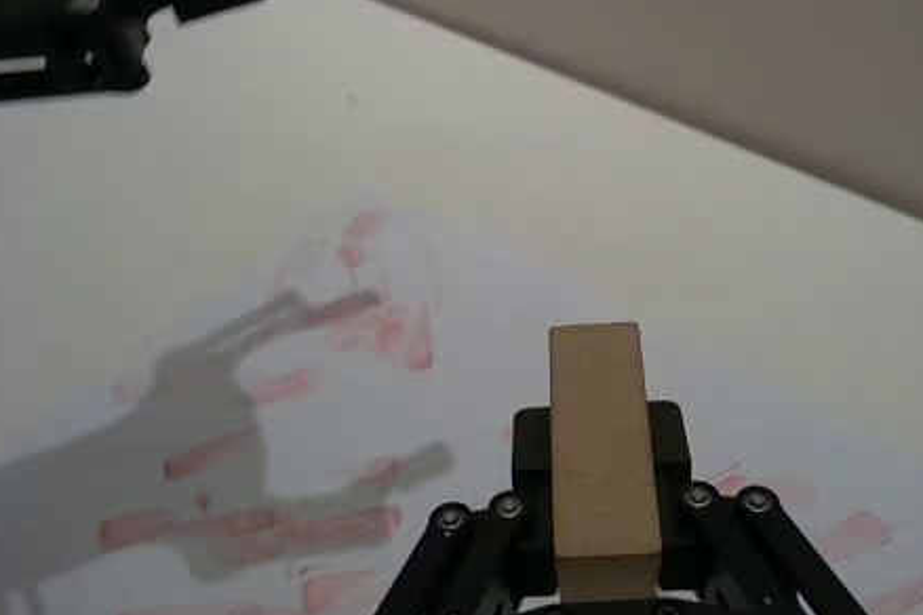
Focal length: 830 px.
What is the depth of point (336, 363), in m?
0.316
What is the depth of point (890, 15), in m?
0.336
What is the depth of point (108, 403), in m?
0.305
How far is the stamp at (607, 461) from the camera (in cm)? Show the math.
Actual size ≈ 1.8 cm
Endpoints: (550, 465), (653, 458)
Size in the image = √((653 − 550)² + (465 − 458)²) = 103 px
Depth = focal length × actual size ÷ size in the image = 830 × 1.8 ÷ 103 = 14.5 cm
